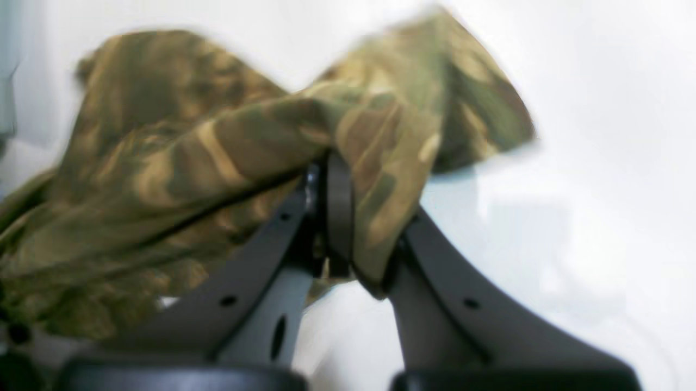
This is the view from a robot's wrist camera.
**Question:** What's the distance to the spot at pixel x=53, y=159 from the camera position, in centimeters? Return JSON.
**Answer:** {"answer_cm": 43}

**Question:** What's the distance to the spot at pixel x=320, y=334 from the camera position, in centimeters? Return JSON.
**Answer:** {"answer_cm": 29}

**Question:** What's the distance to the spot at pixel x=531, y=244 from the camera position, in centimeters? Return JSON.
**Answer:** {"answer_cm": 20}

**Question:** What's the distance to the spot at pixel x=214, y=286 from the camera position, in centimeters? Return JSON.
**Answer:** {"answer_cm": 6}

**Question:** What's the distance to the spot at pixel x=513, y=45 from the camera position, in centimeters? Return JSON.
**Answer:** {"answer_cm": 19}

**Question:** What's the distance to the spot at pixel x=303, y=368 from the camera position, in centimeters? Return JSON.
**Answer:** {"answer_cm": 31}

